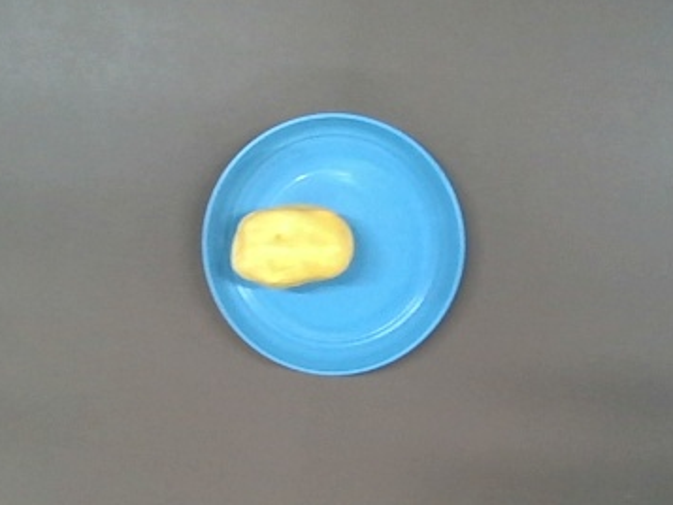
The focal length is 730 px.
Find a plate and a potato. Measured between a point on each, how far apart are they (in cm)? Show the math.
Plate: at (349, 164), depth ~ 56.2 cm
Potato: at (287, 245), depth ~ 52.6 cm
Offset in the image plane ~ 8.2 cm
Depth offset = 56.2 - 52.6 = 3.6 cm
Total distance = sqrt(offset in the image plane**2 + depth offset**2) = sqrt(8.2**2 + 3.6**2) = 9.0 cm
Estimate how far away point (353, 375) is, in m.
0.60
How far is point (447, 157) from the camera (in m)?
0.56
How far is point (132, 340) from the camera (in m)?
0.61
